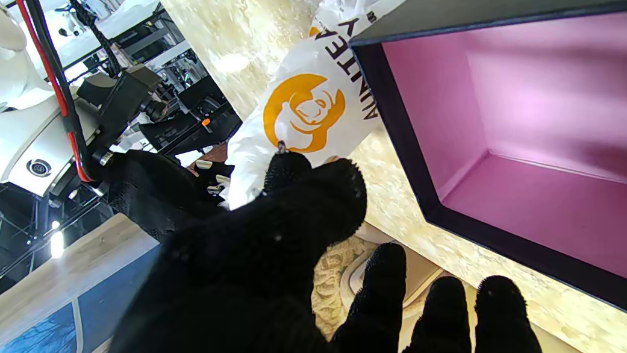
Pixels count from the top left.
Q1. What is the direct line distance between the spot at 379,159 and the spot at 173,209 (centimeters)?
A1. about 22.6 cm

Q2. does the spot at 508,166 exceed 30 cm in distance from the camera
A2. no

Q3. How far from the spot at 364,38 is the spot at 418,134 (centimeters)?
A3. about 7.5 cm

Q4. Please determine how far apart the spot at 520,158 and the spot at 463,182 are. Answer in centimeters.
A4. about 4.1 cm

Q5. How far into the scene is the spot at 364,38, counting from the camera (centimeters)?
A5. about 15.0 cm

